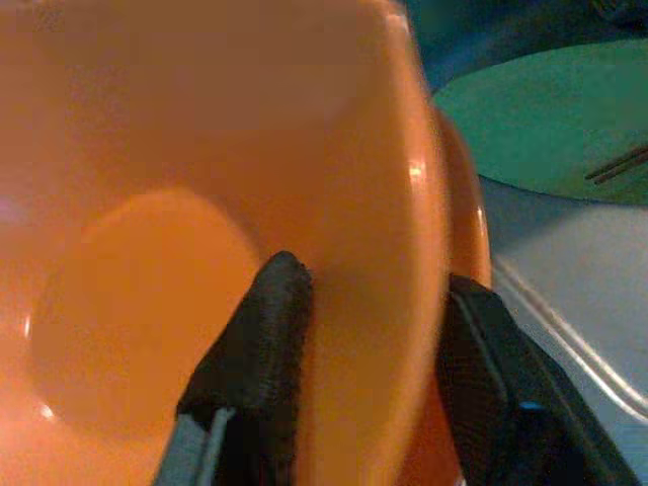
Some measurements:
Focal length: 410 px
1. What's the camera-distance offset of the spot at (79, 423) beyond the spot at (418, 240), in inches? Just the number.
3.1
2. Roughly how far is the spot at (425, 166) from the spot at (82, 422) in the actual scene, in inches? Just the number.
5.7
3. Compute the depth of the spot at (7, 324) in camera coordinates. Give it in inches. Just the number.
6.0
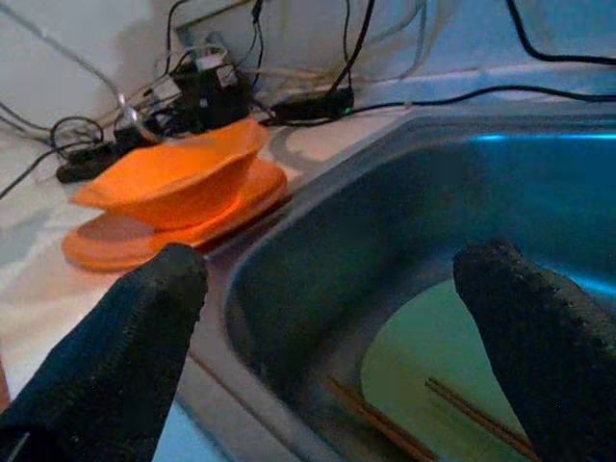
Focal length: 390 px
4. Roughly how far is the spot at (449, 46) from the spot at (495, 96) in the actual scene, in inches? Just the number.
3.5
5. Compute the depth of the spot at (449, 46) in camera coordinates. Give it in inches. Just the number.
19.1
